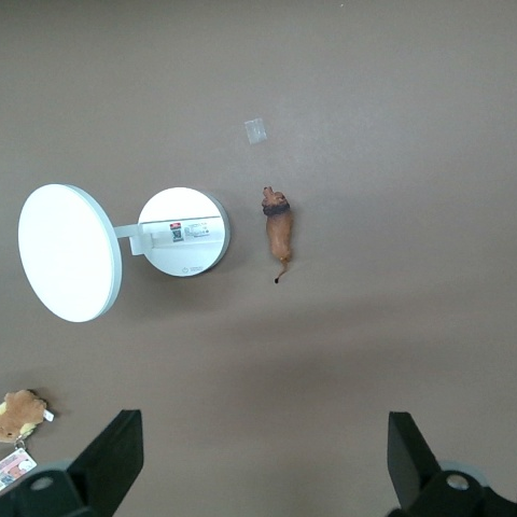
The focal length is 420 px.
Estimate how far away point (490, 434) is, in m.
0.59
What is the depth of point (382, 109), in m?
0.54
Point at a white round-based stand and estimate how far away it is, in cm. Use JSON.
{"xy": [184, 229], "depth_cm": 55.4}
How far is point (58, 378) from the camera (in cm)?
62.0
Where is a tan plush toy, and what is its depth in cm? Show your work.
Location: (16, 415)
Edges: (3, 402), (30, 433)
Apparent size = sqrt((30 - 3)**2 + (433 - 402)**2) = 41 px
Actual size ~ 5.9 cm
Distance from the camera = focal length * actual size / apparent size = 420 * 5.9 / 41 = 60.4 cm
